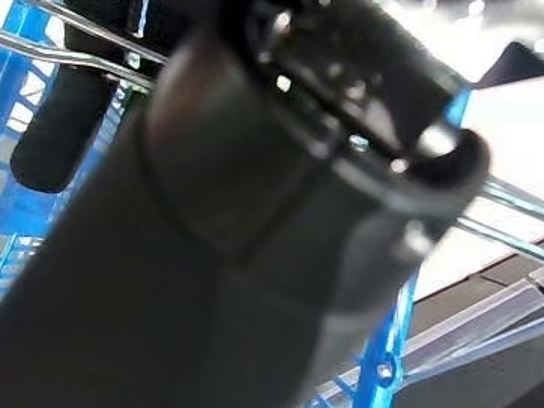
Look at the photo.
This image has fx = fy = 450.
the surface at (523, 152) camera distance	0.839 m
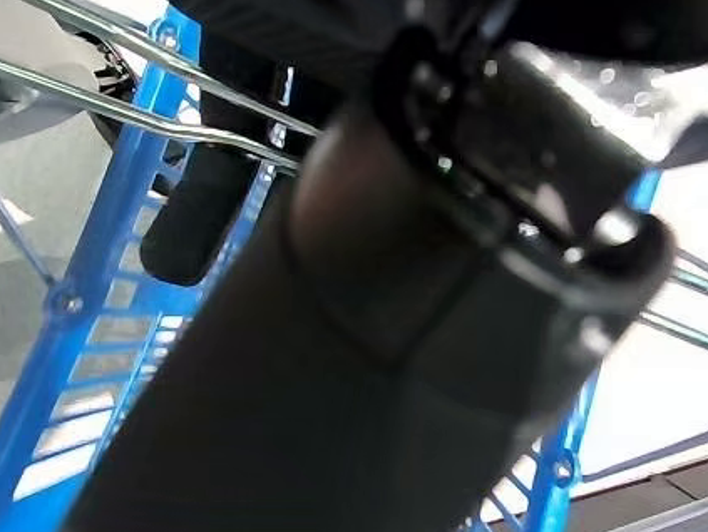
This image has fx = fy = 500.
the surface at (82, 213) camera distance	0.516 m
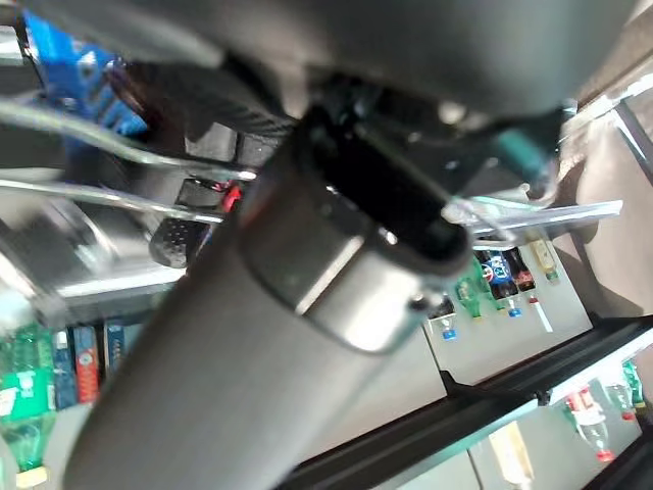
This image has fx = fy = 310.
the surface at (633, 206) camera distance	1.206 m
